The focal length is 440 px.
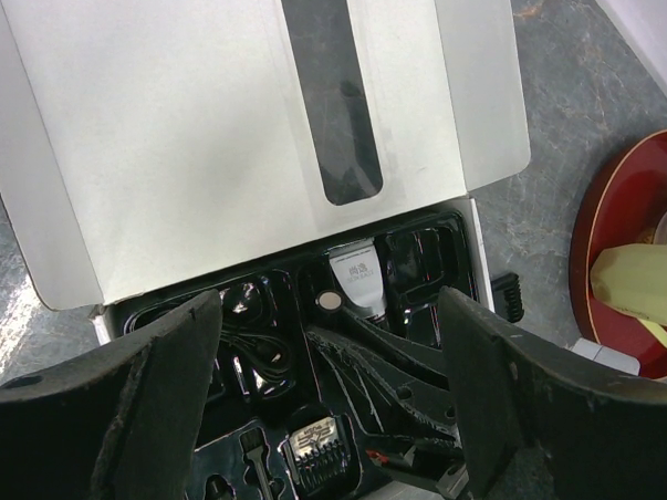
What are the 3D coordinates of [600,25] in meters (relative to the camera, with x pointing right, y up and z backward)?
(0.288, 0.242, -0.462)

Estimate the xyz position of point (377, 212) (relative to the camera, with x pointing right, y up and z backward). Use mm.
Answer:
(30, 26, -299)

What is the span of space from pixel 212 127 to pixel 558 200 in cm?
37.5

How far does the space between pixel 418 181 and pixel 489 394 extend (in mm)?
227

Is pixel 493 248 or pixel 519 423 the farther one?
pixel 493 248

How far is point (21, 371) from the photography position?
0.897 ft

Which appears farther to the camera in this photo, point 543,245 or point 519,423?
point 543,245

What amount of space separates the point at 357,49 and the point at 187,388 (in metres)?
0.242

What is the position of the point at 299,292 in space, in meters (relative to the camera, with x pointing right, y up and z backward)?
(-0.023, -0.029, -0.295)

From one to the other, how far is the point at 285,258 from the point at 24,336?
0.172m

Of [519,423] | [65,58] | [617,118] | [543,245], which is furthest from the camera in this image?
[617,118]

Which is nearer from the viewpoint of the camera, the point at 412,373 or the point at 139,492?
the point at 139,492

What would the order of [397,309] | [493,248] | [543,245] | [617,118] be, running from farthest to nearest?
[617,118] > [543,245] > [493,248] > [397,309]

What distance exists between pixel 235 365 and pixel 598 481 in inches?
10.18

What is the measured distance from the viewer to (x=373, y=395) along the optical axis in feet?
0.845

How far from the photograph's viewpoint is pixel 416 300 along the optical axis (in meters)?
0.339

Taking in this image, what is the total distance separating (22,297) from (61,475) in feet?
0.845

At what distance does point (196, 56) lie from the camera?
240 millimetres

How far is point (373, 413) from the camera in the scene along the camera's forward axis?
0.264m

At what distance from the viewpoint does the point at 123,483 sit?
0.263ft

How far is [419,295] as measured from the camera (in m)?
0.341

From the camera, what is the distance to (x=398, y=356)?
0.258 metres

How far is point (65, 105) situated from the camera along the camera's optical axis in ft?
0.712
